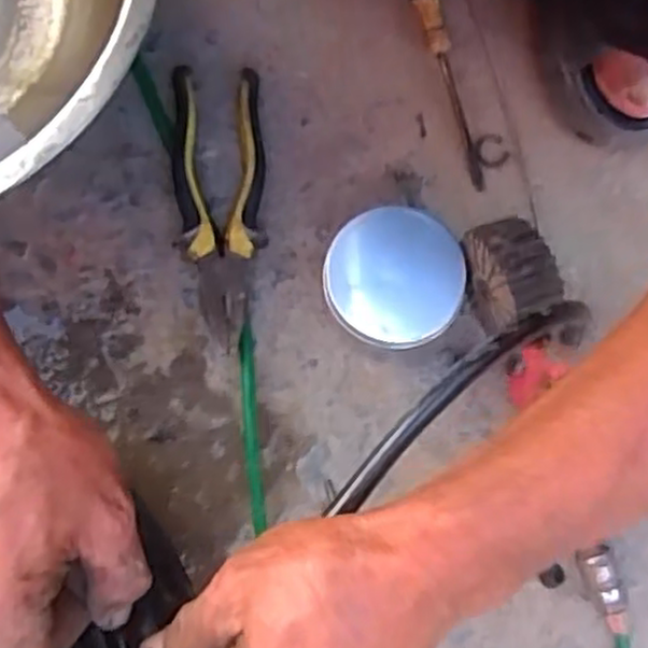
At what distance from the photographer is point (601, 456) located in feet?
0.90

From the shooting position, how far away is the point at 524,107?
1.816 feet

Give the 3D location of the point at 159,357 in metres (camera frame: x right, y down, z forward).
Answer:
(-0.107, 0.022, 0.520)

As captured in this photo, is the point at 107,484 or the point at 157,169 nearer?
the point at 107,484

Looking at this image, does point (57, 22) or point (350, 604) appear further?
point (57, 22)

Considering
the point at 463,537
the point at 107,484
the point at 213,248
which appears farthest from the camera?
the point at 213,248

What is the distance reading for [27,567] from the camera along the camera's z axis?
0.943ft

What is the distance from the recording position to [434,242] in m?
0.47

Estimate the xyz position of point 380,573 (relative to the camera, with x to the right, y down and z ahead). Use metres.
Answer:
(0.020, 0.087, 0.282)

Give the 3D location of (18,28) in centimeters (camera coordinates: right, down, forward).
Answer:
(-20.5, -19.8, 53.3)

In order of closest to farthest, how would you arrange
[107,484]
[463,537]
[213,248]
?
1. [463,537]
2. [107,484]
3. [213,248]

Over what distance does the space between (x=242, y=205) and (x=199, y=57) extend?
123mm

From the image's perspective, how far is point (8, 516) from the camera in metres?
0.29

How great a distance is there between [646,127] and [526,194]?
0.328 ft

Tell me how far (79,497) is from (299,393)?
0.23 m

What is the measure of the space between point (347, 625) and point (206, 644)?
0.06m

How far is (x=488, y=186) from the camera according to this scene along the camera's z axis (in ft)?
1.78

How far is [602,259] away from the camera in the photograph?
538mm

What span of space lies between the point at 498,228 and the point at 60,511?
0.905ft

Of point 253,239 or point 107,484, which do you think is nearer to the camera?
point 107,484

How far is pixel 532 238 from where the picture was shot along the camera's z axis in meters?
0.45

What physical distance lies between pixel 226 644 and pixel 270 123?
35.8 cm

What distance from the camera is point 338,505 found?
330 millimetres
